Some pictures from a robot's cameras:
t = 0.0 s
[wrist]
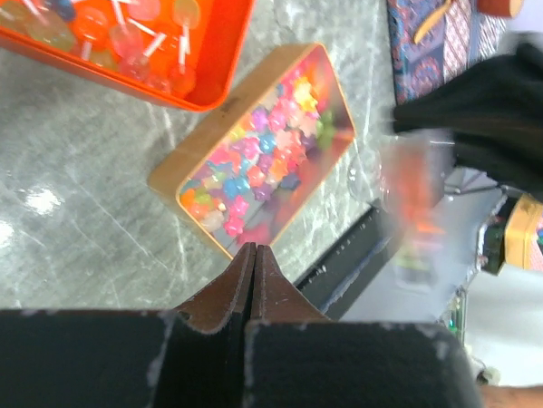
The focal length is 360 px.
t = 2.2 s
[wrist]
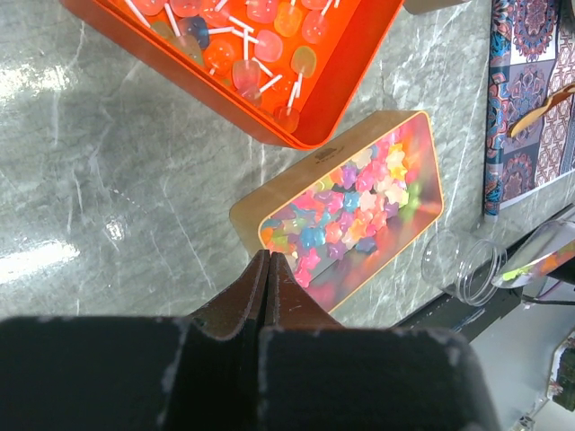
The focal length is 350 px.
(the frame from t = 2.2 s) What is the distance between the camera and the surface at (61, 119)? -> Close to 21.0 centimetres.
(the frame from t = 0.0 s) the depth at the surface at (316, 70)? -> The camera is 34.6 centimetres from the surface at (316, 70).
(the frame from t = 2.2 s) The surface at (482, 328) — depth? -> It's 58.0 centimetres away.
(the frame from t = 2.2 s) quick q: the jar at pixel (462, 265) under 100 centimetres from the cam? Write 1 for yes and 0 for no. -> 1
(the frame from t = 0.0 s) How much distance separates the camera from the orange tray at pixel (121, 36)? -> 24.2 centimetres from the camera.
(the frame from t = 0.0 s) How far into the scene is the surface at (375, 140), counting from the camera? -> Approximately 49.7 centimetres.
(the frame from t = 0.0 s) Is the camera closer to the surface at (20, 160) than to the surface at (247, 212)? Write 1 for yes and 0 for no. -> 1
